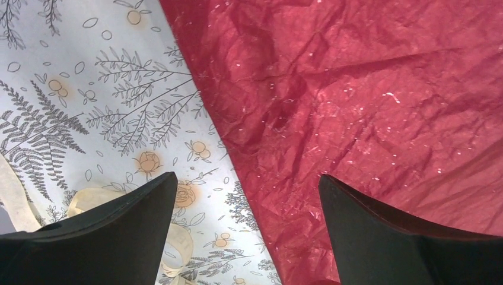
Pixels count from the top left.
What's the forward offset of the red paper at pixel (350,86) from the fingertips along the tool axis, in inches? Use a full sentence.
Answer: The gripper's remaining advance to be level with the red paper at pixel (350,86) is 2.5 inches.
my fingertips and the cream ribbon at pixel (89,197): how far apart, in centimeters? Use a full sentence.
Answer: The distance from the fingertips to the cream ribbon at pixel (89,197) is 14.6 centimeters.
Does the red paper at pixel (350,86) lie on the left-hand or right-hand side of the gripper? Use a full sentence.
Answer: With the gripper as reference, the red paper at pixel (350,86) sits to the right.
